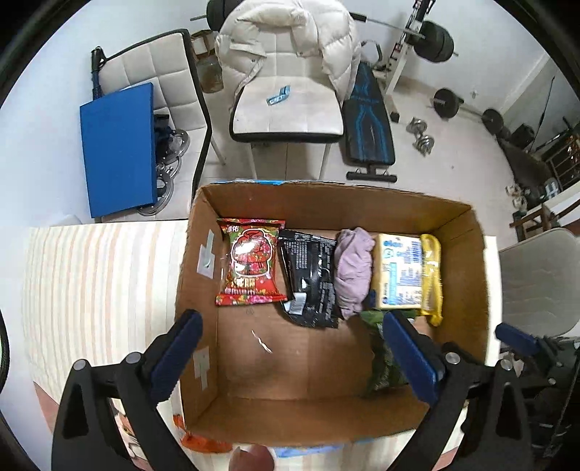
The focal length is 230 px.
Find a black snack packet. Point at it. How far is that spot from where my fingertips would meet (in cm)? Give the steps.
Where the fingertips would meet: at (291, 303), depth ≈ 13.1 cm
Black snack packet: at (307, 254), depth ≈ 26.2 cm
Ahead = object depth - fingertip depth = 26.2 - 13.1 = 13.1 cm
Right of the fingertips ≈ 1.8 cm
Down from the fingertips ≈ -2.4 cm
Straight-line distance = sqrt(ahead^2 + right^2 + down^2) = sqrt(13.1^2 + 1.8^2 + (-2.4)^2) = 13.4 cm
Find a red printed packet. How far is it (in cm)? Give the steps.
Pixel: (250, 283)
Edge pixels: (251, 219), (251, 304)
Span in pixels = 304 - 219 = 85 px
True span ≈ 9.8 cm
Depth = focal length * true span / span in pixels = 230 * 9.8 / 85 = 26.5 cm
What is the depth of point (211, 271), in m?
0.24
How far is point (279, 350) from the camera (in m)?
0.25
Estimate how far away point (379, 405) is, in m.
0.19
